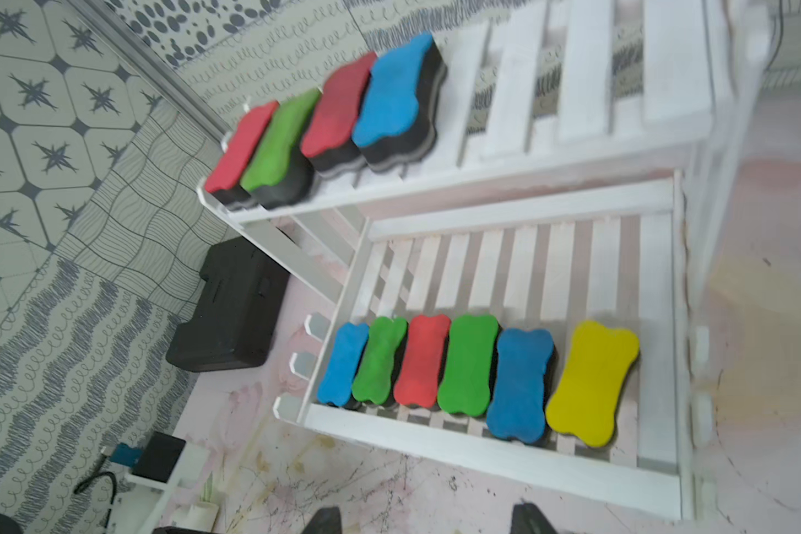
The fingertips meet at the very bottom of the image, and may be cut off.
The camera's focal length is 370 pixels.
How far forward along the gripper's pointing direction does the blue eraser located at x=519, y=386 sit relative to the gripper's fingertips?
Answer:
Still 13.5 cm.
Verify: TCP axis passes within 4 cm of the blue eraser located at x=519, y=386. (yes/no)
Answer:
No.
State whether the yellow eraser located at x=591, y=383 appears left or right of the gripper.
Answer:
Right for the yellow eraser located at x=591, y=383.
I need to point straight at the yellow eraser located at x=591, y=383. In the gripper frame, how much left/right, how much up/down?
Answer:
You'd move 10.1 cm to the right and 4.7 cm down.
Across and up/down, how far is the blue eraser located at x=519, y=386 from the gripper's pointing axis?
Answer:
The in-plane displacement from the gripper axis to the blue eraser located at x=519, y=386 amounts to 6.2 cm to the right and 5.9 cm down.
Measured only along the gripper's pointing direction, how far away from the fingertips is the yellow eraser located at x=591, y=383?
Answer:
Close to 12.1 cm.
